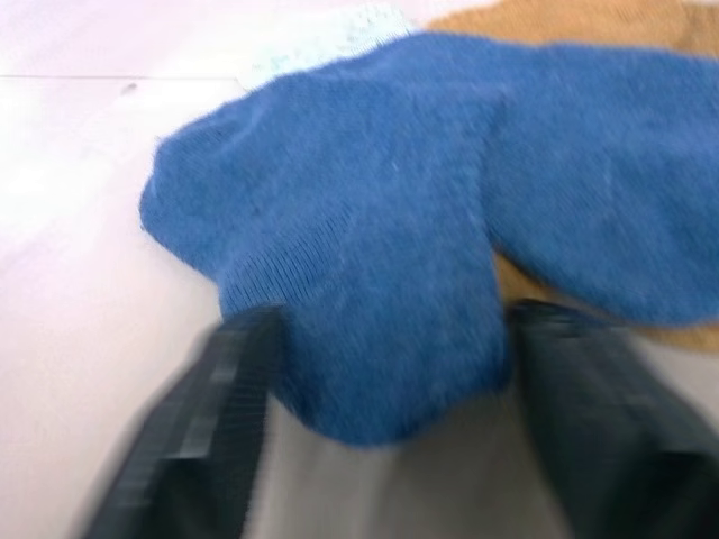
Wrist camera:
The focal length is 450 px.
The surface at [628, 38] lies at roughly 139 mm from the camera.
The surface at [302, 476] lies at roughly 92 mm from the camera.
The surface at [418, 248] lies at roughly 95 mm from the camera.
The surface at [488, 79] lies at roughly 124 mm from the camera.
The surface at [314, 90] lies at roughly 140 mm from the camera.
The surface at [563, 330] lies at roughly 76 mm from the camera.
